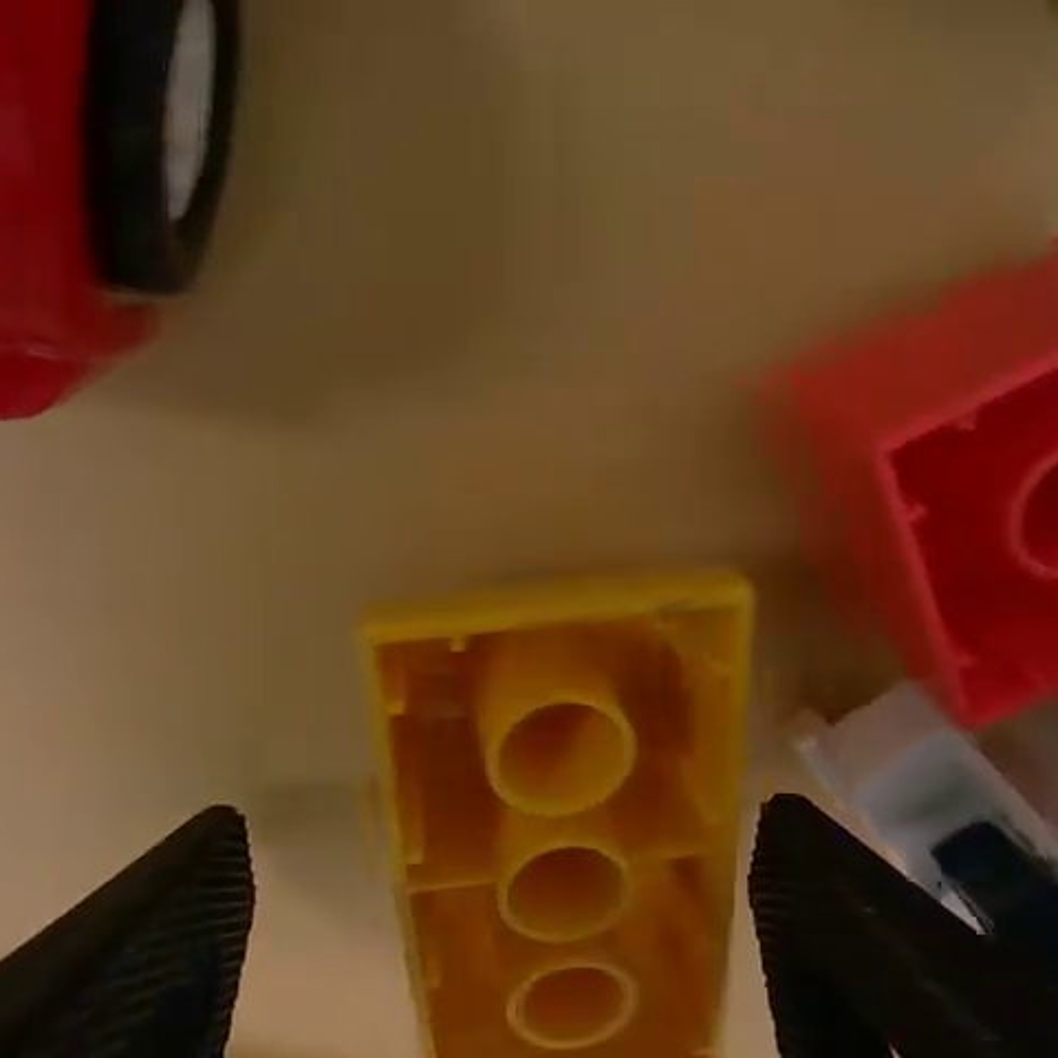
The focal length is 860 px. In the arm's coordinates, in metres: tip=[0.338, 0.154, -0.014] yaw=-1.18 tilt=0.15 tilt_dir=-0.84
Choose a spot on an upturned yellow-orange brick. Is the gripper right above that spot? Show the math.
Upturned yellow-orange brick: pixel (565, 900)
Going straight down, the gripper lands at: (506, 849)
Gap right in the image ~ 0.004 m
Gap up in the image ~ 0.003 m
Image right, in the arm's axes = (cos(yaw), sin(yaw)) = (cos(-1.18), sin(-1.18)) = (0.381, -0.925)
Image up, in the arm's axes = (-sin(yaw), cos(yaw)) = (0.925, 0.381)
Move = gap right * image right + gap up * image up = 0.004 * (0.381, -0.925) + 0.003 * (0.925, 0.381) = (0.004, -0.003) m
New position = tip + move = (0.338, 0.154) + (0.004, -0.003) = (0.342, 0.151) m
Distance to move = sqrt(0.004**2 + (-0.003)**2) = 0.005 m
Lined up (within 0.02 m)? 0.005 < 0.02, so yes
